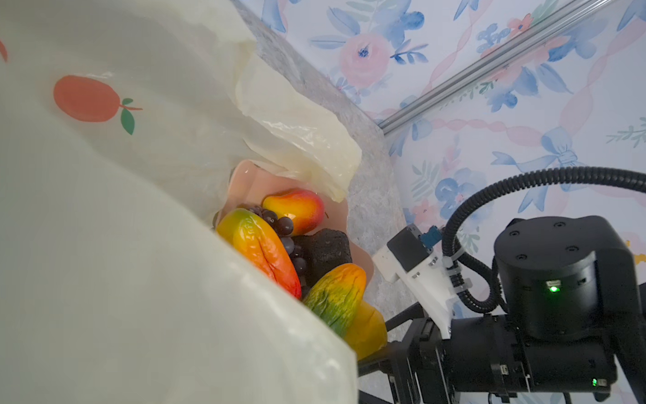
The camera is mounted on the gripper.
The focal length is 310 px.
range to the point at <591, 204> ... 61.4 centimetres
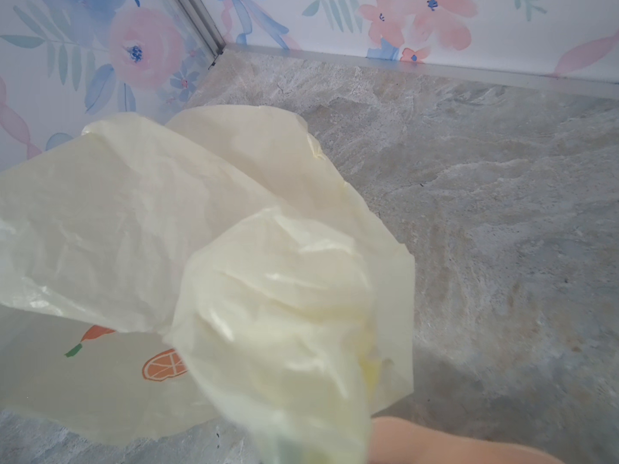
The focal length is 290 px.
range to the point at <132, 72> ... 52.4 centimetres
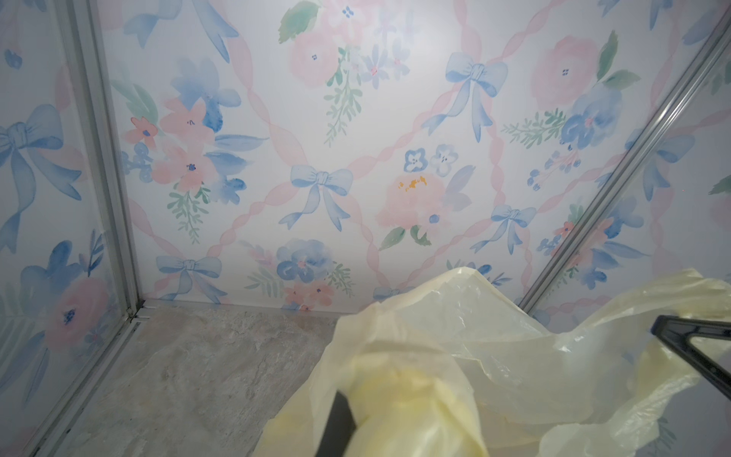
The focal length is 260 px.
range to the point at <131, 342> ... 54.3 centimetres
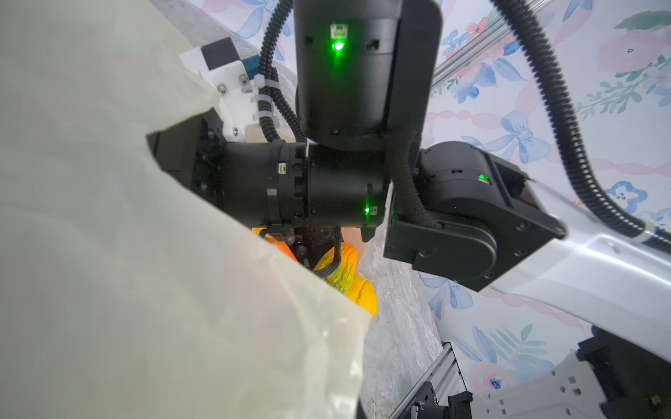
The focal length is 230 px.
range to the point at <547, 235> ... 11.8 centimetres
